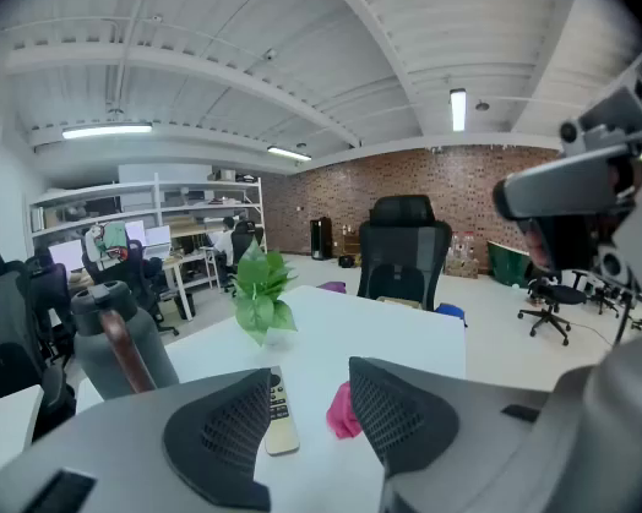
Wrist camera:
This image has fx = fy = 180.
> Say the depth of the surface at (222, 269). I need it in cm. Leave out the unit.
258.2
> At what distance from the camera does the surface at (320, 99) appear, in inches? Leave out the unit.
95.1
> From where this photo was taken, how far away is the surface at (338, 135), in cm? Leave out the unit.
344.3
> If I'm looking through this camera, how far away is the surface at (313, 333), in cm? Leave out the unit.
43.5
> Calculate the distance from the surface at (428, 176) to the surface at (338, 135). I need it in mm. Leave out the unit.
2017
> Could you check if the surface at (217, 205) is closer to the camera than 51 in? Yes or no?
No.
